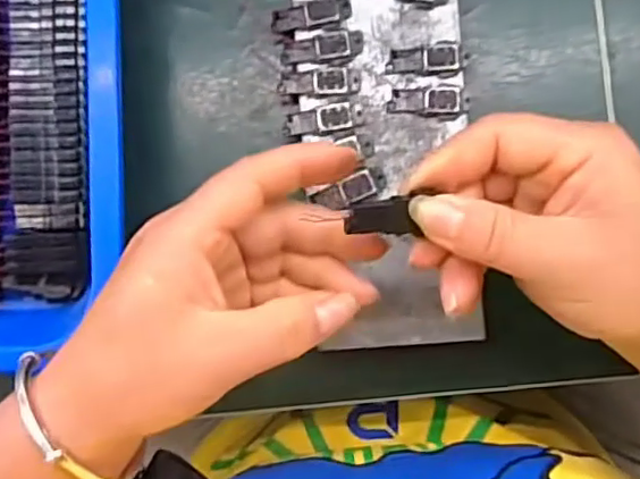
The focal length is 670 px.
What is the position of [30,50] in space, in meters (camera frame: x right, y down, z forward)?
(-0.140, -0.091, 0.323)

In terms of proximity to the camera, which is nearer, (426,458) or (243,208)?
(243,208)

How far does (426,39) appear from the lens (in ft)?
1.05

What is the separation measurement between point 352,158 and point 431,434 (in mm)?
171

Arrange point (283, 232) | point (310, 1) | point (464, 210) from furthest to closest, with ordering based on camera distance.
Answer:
point (310, 1)
point (283, 232)
point (464, 210)

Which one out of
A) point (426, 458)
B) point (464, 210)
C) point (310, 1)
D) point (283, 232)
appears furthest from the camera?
point (310, 1)

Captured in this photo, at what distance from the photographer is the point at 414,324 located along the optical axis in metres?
0.31

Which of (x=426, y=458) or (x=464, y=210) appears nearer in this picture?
(x=464, y=210)

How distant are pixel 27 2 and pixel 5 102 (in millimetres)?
49

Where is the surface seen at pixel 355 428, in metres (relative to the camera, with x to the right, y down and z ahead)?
(0.019, 0.101, 0.354)

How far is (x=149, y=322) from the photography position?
8.75 inches

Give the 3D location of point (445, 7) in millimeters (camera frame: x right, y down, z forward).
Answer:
(60, -112, 322)

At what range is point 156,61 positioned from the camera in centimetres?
33.9

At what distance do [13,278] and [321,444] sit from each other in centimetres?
17.6

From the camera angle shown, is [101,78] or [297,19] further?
[297,19]

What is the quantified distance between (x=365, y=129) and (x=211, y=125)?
78mm

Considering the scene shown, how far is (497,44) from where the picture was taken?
0.33 metres

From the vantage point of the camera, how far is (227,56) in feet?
1.10

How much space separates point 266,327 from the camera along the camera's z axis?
0.23 m

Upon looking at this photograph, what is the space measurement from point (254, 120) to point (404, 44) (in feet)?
0.27

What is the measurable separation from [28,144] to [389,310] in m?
0.19

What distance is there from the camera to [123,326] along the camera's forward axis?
0.734 feet

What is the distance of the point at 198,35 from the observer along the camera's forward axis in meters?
0.34
